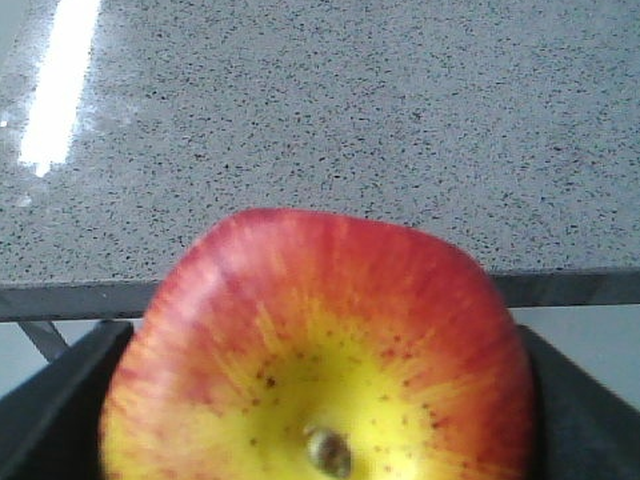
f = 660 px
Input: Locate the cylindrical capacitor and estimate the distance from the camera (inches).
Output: No cylindrical capacitor in this image
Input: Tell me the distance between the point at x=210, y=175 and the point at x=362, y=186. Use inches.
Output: 3.4
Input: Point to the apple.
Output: x=319, y=372
